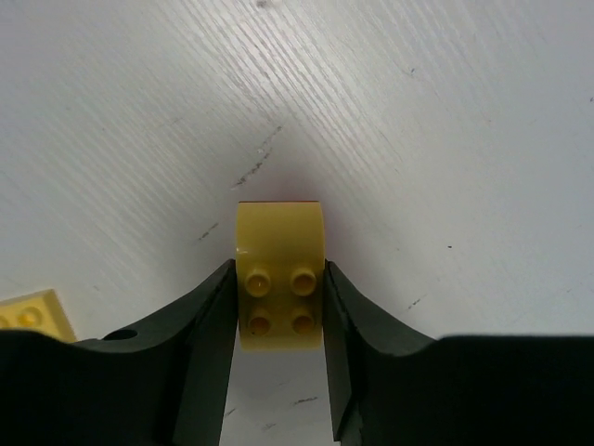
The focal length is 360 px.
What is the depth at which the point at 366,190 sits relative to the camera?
0.17 metres

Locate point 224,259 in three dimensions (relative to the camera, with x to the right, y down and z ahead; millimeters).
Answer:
(-35, 15, 176)

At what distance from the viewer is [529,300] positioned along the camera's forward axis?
0.624ft

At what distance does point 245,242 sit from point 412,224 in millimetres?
89

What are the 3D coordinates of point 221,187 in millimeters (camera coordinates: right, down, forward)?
(-35, -19, 166)

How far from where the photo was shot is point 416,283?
184 millimetres

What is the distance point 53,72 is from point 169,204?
0.07m

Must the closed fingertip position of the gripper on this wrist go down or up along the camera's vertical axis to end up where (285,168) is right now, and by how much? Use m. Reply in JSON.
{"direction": "up", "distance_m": 0.044}

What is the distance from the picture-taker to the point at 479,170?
6.71 inches

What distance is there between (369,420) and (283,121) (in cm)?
12.7

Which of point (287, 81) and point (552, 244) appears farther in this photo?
point (552, 244)

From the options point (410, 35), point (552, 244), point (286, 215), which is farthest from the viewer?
point (552, 244)

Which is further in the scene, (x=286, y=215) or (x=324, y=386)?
(x=324, y=386)

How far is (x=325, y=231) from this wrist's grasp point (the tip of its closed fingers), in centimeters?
3.6

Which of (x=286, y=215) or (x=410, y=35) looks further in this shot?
(x=410, y=35)

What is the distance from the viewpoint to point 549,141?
0.553 feet

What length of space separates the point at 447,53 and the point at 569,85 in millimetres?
59

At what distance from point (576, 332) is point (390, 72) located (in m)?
0.17

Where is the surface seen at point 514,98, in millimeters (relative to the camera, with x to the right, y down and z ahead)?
(98, -59, 163)

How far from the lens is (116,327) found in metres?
0.18

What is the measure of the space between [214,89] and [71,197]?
8.2 centimetres

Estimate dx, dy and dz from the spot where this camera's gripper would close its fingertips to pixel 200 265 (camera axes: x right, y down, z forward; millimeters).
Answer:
(-40, 1, 26)

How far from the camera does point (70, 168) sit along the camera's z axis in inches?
6.33

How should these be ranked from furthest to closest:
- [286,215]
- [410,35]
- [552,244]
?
[552,244] > [410,35] > [286,215]

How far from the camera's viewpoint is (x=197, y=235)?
172 mm

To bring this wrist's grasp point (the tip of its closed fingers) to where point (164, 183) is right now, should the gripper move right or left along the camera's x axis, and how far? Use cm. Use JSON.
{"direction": "left", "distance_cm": 5.4}

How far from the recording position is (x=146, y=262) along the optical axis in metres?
0.17
